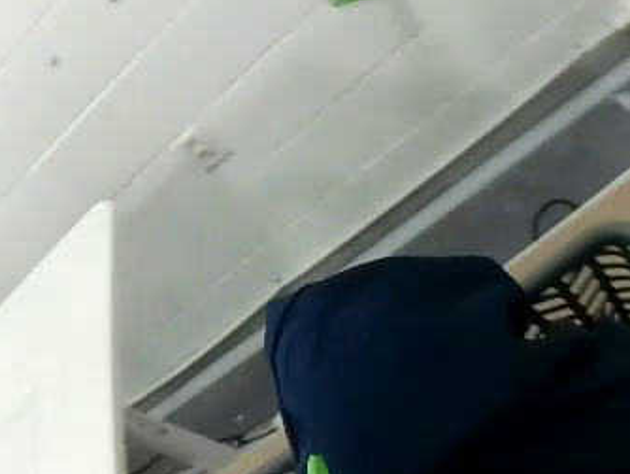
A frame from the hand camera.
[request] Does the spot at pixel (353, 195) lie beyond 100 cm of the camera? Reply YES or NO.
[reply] YES.
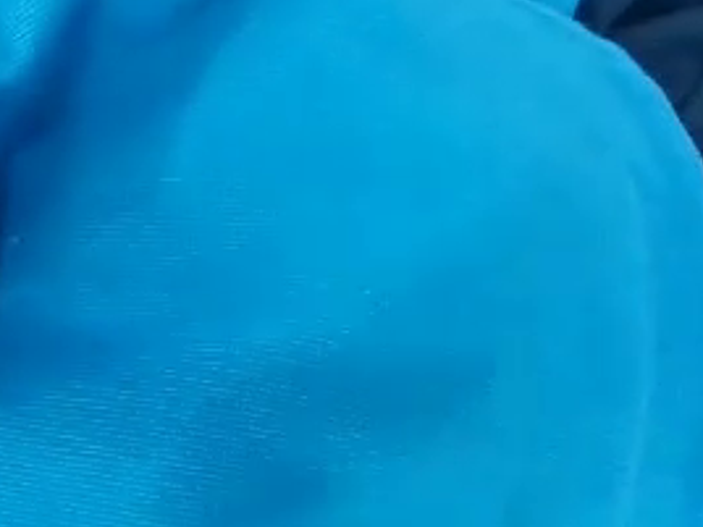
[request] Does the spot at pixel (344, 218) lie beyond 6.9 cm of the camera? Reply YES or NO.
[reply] YES.
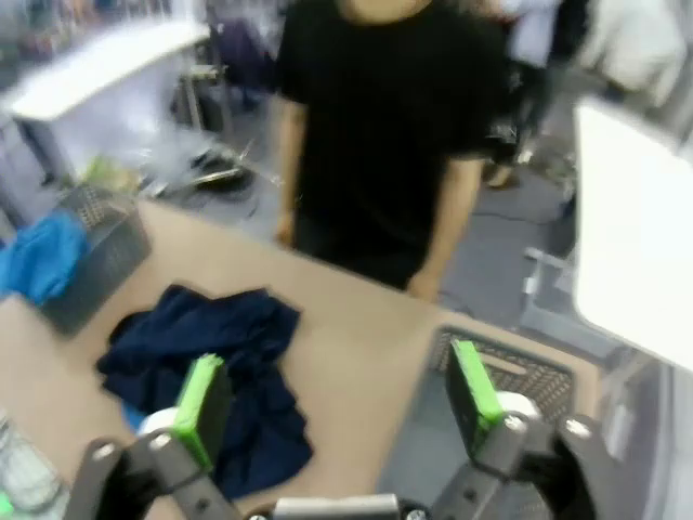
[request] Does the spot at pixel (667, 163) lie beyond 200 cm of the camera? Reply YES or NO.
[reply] NO.
